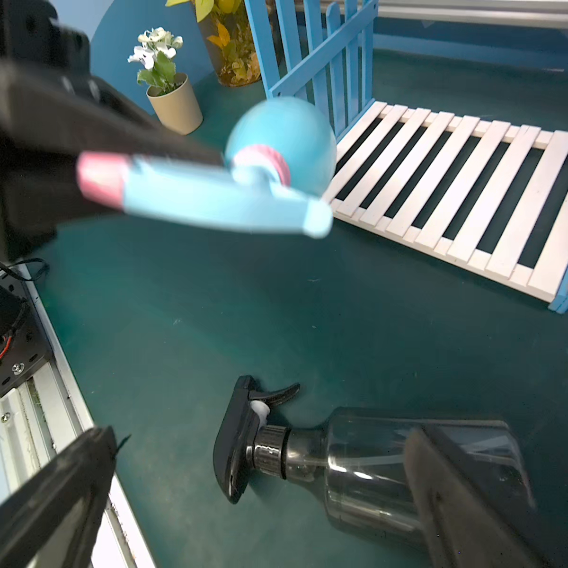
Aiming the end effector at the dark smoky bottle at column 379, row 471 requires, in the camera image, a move down.
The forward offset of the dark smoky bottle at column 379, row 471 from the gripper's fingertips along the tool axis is 58 mm.
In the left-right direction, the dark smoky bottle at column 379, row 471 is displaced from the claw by 74 mm to the right.
